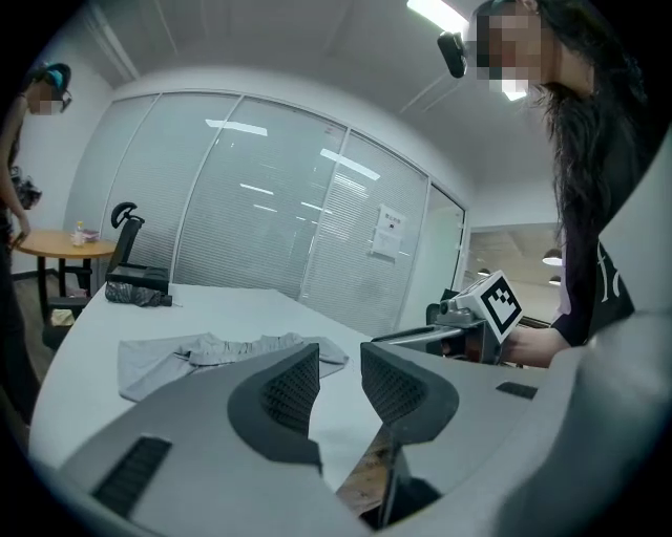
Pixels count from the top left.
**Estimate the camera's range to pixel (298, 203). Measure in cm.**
120.4 cm

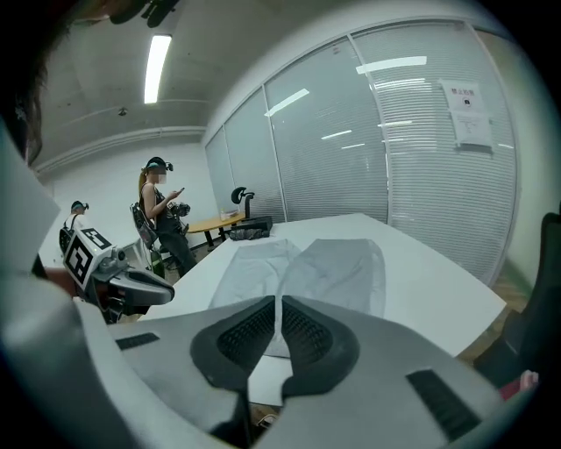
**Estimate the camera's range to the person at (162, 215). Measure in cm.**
97.9 cm

